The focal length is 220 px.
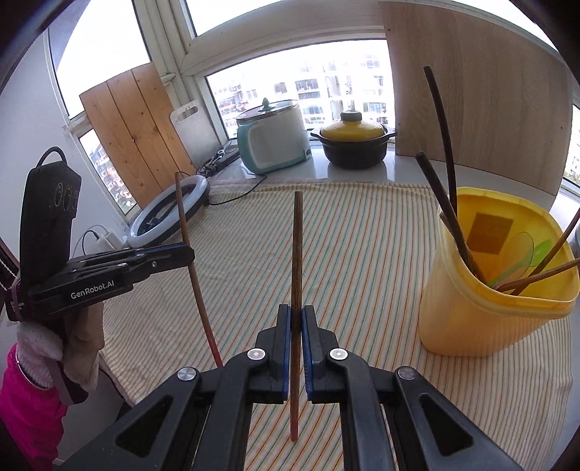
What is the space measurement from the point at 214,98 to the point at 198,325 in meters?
0.763

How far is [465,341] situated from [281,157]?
0.508 m

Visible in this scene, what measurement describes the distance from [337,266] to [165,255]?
0.215 m

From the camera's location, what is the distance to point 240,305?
0.289 m

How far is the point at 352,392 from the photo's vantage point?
0.058m

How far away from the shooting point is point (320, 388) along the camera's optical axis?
0.065m

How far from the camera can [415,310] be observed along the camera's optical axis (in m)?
0.228

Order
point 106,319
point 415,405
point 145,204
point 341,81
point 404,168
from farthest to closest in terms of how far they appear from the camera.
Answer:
1. point 145,204
2. point 341,81
3. point 404,168
4. point 106,319
5. point 415,405

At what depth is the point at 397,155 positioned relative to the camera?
0.478 m

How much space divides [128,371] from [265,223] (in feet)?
1.145

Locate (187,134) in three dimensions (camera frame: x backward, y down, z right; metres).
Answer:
(-0.612, -0.390, -0.346)

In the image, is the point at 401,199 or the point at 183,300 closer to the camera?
the point at 183,300

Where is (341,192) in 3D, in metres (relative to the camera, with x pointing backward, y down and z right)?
(-0.403, -0.111, 0.093)

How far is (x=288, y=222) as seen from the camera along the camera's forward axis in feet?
1.245

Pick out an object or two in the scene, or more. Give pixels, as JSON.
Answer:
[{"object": "cup", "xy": [482, 312]}]

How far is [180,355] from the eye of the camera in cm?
25.2

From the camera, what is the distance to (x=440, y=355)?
184 millimetres

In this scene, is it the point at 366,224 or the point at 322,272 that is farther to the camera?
the point at 366,224
